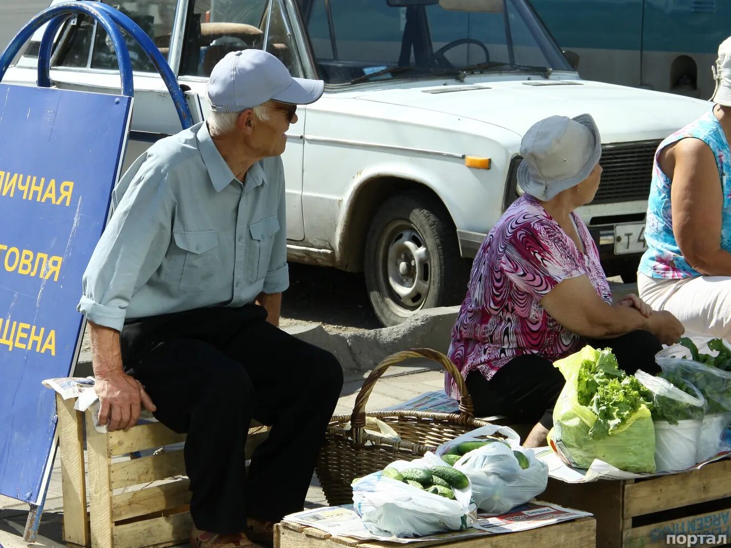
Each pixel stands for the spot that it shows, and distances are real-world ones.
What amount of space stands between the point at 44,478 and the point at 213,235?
0.92 m

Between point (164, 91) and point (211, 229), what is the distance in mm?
5791

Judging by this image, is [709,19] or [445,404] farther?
[709,19]

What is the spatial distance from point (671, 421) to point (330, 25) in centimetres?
658

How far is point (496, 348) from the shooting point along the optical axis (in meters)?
9.29

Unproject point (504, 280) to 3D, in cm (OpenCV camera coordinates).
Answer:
(45, 2, 914)

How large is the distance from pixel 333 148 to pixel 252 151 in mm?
5481

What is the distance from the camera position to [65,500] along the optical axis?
873cm

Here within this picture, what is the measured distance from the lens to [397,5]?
1482 cm

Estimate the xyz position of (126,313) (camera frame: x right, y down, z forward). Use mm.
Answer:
(-715, 118, 8521)

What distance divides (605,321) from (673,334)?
0.54m

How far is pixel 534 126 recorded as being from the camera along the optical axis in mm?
9067

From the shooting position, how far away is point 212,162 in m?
8.61

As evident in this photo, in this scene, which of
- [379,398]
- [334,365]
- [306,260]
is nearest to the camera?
[334,365]

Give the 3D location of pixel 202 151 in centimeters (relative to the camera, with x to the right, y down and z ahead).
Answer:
(-49, -37, 861)

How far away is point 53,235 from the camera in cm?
916

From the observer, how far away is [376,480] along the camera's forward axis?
7.80 meters

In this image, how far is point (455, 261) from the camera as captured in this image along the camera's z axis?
13683mm

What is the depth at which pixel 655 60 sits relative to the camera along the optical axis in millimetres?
19115

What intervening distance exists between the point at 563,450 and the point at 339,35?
21.2ft

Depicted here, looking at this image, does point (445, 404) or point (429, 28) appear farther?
point (429, 28)

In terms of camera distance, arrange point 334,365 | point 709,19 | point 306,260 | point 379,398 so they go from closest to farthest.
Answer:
point 334,365, point 379,398, point 306,260, point 709,19

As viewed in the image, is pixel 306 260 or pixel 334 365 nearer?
pixel 334 365
